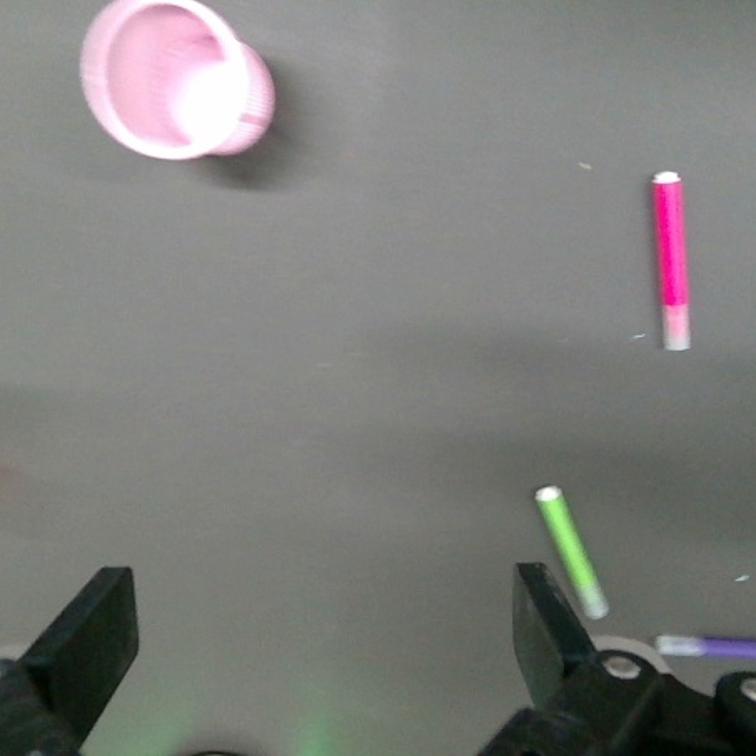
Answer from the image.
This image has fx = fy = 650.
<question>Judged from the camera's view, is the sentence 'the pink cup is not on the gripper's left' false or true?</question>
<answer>false</answer>
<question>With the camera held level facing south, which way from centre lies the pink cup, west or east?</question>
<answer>east</answer>
